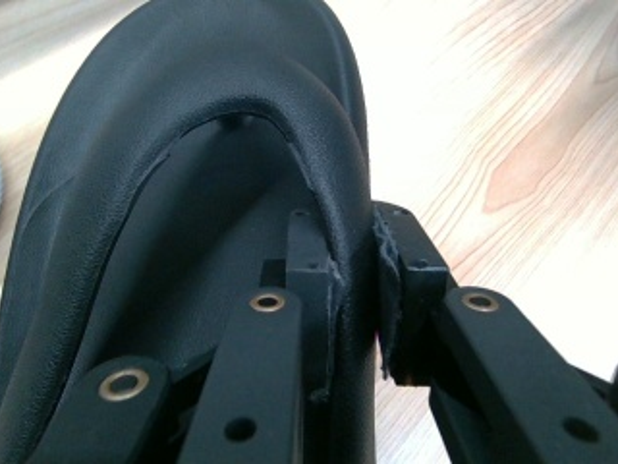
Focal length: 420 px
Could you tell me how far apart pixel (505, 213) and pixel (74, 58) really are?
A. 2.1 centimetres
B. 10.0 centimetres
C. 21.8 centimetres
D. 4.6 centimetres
C
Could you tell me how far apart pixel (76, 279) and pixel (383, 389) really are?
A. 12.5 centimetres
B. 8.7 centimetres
A
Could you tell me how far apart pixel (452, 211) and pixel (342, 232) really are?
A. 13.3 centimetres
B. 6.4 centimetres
A
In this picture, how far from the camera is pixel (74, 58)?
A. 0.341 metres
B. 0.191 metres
B
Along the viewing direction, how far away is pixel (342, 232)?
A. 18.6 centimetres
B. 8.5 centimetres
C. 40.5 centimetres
B
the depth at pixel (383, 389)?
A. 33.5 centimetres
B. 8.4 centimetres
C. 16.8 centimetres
C
